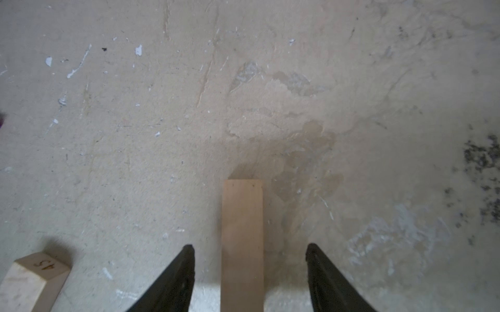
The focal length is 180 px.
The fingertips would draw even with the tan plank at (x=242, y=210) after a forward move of 1.9 centimeters.
